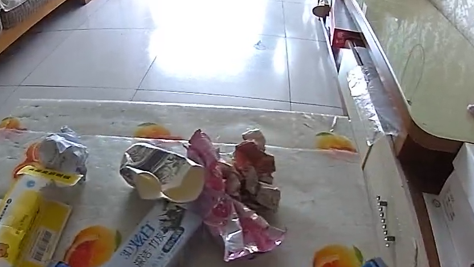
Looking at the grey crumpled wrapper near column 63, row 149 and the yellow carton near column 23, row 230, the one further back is the grey crumpled wrapper.
